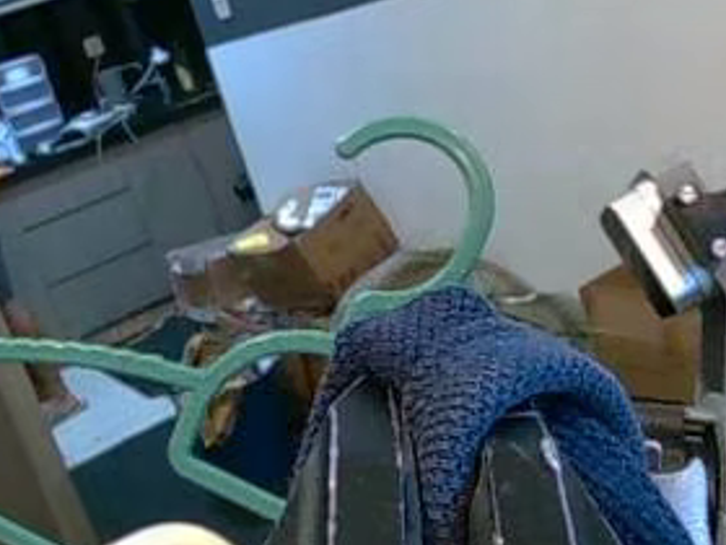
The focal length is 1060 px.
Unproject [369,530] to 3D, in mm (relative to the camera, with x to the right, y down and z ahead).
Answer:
(0, 19, 77)

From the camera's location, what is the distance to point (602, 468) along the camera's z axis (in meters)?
0.093

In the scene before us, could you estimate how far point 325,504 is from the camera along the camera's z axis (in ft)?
0.260

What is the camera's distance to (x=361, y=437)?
3.43 inches

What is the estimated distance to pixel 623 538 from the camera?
0.090 metres

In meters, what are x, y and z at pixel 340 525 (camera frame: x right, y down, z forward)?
(-0.002, 0.019, 0.077)

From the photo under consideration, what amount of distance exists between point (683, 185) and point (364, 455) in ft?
0.746

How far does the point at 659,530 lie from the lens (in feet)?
0.297

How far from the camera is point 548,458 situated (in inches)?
3.37

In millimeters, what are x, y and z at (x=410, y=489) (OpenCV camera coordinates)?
(4, 17, 82)

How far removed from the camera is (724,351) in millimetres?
293

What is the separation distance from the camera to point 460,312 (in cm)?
10.0

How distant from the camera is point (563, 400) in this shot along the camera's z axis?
0.311 feet
